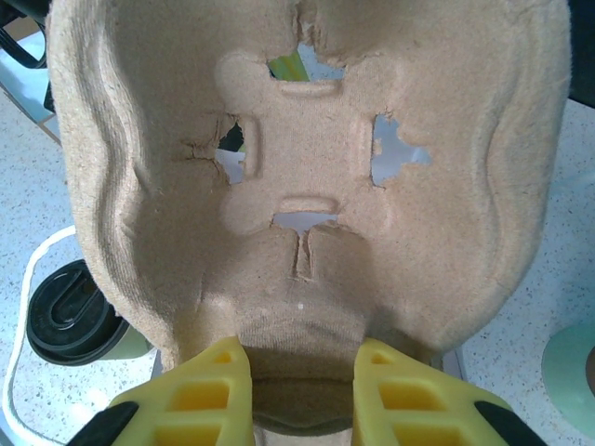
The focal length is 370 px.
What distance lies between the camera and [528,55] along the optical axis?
74mm

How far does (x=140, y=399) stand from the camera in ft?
0.21

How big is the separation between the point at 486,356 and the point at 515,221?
33.6 cm

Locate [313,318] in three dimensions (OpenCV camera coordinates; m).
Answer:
(0.004, 0.022, 0.088)

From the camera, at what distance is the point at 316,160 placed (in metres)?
0.12

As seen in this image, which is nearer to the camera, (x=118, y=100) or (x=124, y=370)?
(x=118, y=100)

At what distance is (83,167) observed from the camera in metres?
0.08

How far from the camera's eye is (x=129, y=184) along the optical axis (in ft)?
0.26

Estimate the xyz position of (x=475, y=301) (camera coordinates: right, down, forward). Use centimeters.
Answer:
(4.5, 1.9, 9.1)

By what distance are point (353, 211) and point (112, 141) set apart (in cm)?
7.0

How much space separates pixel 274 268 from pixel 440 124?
0.184ft

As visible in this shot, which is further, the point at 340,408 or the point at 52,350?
the point at 52,350

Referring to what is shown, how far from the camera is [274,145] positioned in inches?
4.68

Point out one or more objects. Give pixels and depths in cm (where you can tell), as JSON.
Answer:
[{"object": "lidded cup", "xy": [70, 316], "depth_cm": 29.0}, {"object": "handle cord", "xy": [23, 307]}]

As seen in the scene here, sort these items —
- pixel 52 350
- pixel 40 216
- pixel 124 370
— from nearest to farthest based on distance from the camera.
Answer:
pixel 52 350, pixel 124 370, pixel 40 216

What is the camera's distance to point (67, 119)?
76 millimetres

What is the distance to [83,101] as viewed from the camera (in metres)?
0.07
